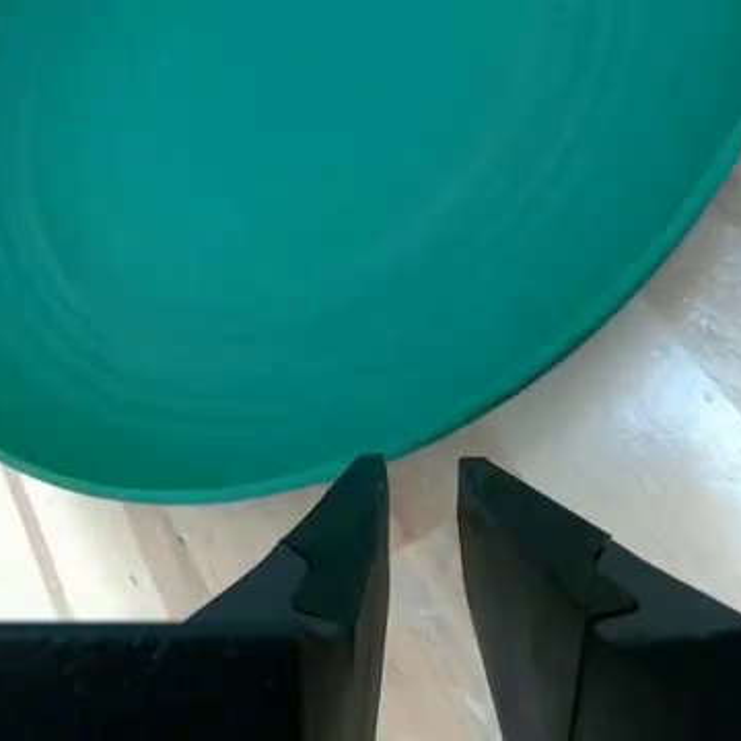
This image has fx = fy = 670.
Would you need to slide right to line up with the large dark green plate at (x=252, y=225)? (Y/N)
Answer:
N
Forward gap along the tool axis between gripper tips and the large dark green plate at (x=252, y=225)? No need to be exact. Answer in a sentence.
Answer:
The forward distance from the fingertips along the gripper's axis to the large dark green plate at (x=252, y=225) is 9 cm.
